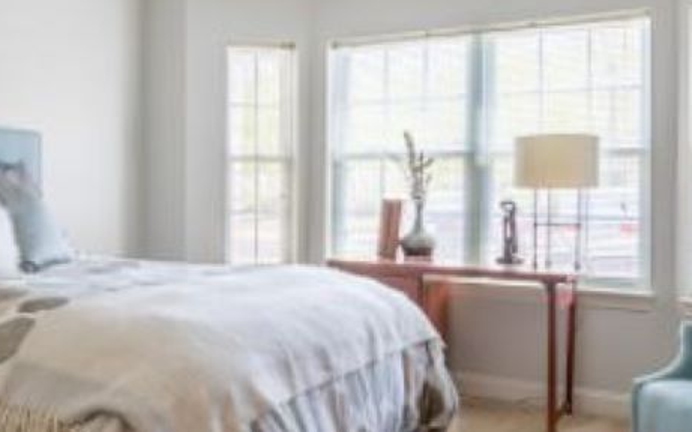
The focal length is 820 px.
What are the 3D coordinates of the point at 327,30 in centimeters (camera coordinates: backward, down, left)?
(-511, -116, 13)

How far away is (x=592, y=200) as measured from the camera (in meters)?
4.67

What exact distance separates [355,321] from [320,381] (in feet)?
1.22

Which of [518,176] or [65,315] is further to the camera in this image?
[518,176]

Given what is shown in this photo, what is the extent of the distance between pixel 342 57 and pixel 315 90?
269 millimetres

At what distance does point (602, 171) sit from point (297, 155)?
5.72 ft

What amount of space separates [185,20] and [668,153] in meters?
2.73

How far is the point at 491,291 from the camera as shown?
4775mm

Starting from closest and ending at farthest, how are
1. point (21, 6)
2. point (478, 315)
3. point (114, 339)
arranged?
1. point (114, 339)
2. point (21, 6)
3. point (478, 315)

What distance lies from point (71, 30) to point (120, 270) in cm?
187

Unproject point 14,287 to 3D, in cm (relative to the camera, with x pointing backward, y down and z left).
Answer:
(-247, 23, 104)

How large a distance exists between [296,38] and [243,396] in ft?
11.2

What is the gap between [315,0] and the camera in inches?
202

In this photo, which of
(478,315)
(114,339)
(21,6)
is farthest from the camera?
(478,315)

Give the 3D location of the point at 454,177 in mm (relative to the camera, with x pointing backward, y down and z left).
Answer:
(-4926, -231, -604)

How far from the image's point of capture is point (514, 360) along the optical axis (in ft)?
15.6

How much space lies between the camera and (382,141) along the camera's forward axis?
5097 mm

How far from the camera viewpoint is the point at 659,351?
14.6ft

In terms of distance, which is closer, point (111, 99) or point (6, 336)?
point (6, 336)

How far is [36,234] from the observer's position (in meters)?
3.45

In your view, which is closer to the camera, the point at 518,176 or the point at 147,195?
the point at 518,176

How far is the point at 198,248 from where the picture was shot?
4.92 m

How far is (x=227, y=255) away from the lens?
16.5ft
